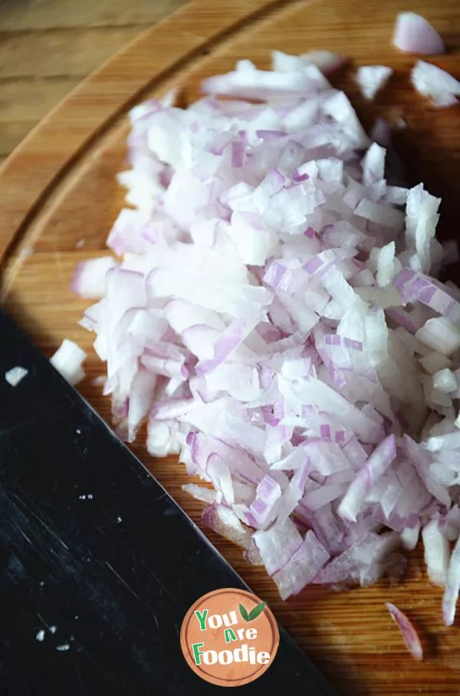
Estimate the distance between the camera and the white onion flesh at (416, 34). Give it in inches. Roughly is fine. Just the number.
13
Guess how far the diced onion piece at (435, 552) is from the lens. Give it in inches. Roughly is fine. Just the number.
11
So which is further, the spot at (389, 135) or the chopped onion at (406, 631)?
spot at (389, 135)
